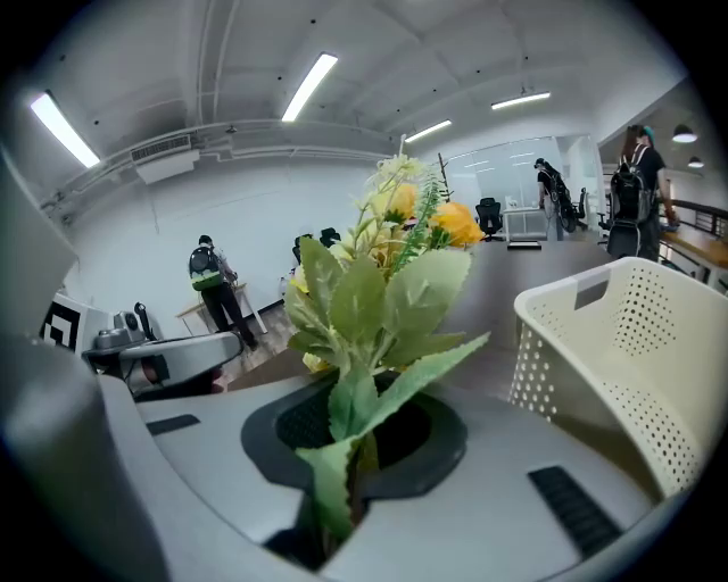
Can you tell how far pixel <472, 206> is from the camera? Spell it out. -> three hundred eighty-one centimetres
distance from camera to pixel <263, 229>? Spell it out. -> three hundred five centimetres
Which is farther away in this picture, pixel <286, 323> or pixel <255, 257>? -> pixel <255, 257>
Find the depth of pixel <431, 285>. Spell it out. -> seven centimetres
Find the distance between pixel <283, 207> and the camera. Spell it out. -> three hundred twenty-two centimetres
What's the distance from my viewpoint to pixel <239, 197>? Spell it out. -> two hundred sixty-nine centimetres
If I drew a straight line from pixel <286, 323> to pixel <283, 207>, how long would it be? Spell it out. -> two hundred thirty-seven centimetres
